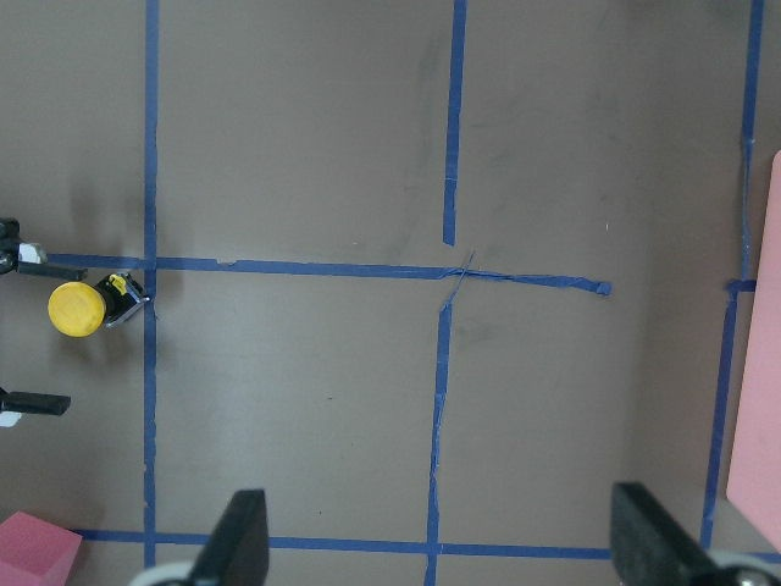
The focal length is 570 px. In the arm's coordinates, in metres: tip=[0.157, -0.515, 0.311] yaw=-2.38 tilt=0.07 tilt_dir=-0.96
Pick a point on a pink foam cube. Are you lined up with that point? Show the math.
Pink foam cube: pixel (39, 549)
Spot straight below the gripper: (407, 351)
Gap right in the picture ~ -0.298 m
Gap up in the picture ~ -0.152 m
Picture right, in the arm's axes = (cos(yaw), sin(yaw)) = (cos(-2.38), sin(-2.38)) = (-0.724, -0.690)
Picture up, in the arm's axes = (-sin(yaw), cos(yaw)) = (0.690, -0.724)
Move = gap right * picture right + gap up * picture up = -0.298 * (-0.724, -0.690) + (-0.152) * (0.690, -0.724) = (0.111, 0.316) m
New position = tip + move = (0.157, -0.515) + (0.111, 0.316) = (0.268, -0.199) m
Distance to move = sqrt(0.111**2 + 0.316**2) = 0.335 m
Lined up (within 0.02 m)? 0.335 >= 0.02, so no
